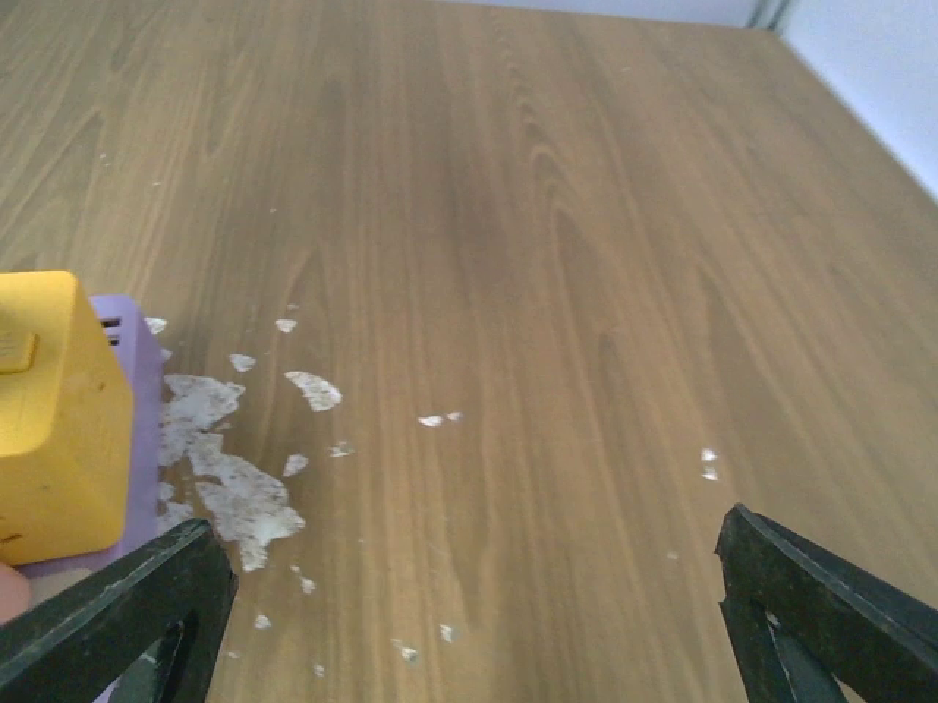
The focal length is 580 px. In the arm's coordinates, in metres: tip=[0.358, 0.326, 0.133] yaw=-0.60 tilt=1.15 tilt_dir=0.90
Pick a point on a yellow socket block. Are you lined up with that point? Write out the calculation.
Yellow socket block: pixel (66, 396)
Spot straight below the gripper: (417, 679)
Error right in the image ≈ -0.095 m
Error up in the image ≈ 0.045 m
Image right, in the arm's axes = (cos(yaw), sin(yaw)) = (cos(-0.60), sin(-0.60)) = (0.825, -0.565)
Image up, in the arm's axes = (-sin(yaw), cos(yaw)) = (0.565, 0.825)
Move = error right × image right + error up × image up = -0.095 × (0.825, -0.565) + 0.045 × (0.565, 0.825) = (-0.053, 0.091) m
Target = tip + move = (0.358, 0.326) + (-0.053, 0.091) = (0.305, 0.417) m
Length of the move = √((-0.053)² + 0.091²) = 0.105 m
Lined up (within 0.02 m)? 0.105 ≥ 0.02, so no
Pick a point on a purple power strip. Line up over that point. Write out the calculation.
Purple power strip: pixel (138, 352)
Spot straight below the gripper: (417, 679)
Error right in the image ≈ -0.114 m
Error up in the image ≈ 0.103 m
Image right, in the arm's axes = (cos(yaw), sin(yaw)) = (cos(-0.60), sin(-0.60)) = (0.825, -0.565)
Image up, in the arm's axes = (-sin(yaw), cos(yaw)) = (0.565, 0.825)
Move = error right × image right + error up × image up = -0.114 × (0.825, -0.565) + 0.103 × (0.565, 0.825) = (-0.036, 0.149) m
Target = tip + move = (0.358, 0.326) + (-0.036, 0.149) = (0.322, 0.475) m
Length of the move = √((-0.036)² + 0.149²) = 0.153 m
Lined up to begin with (within 0.02 m)? 0.153 ≥ 0.02, so no
